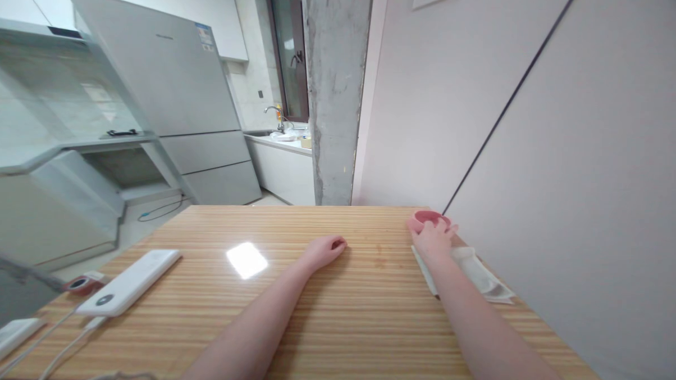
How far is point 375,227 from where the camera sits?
53.2 centimetres

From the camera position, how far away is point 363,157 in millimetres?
736

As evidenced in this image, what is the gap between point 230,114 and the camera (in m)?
1.188

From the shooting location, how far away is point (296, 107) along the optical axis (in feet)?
6.401

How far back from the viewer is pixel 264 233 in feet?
1.613

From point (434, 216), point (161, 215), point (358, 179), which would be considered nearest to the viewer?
point (434, 216)

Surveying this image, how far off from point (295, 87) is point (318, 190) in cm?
164.2

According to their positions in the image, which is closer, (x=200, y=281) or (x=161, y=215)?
(x=200, y=281)

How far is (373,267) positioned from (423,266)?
0.336ft

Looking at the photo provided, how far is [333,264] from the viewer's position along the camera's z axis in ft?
1.341

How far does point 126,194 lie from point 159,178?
0.376 meters

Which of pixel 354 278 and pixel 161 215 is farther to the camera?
pixel 161 215

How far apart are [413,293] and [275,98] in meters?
2.353

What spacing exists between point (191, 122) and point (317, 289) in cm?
144.5

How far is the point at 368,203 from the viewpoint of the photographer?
859 millimetres

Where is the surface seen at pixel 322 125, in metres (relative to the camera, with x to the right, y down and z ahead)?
(-0.067, -0.360, 0.718)

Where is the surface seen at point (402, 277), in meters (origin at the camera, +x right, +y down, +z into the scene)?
(0.135, 0.244, 0.386)

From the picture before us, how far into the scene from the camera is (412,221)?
1.614 feet

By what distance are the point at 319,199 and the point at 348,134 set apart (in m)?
0.544

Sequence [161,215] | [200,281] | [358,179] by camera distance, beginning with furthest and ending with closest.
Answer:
[161,215] → [358,179] → [200,281]

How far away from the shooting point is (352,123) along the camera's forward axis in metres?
0.614

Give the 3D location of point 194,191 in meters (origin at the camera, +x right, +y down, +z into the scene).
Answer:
(-1.167, 0.016, 1.338)
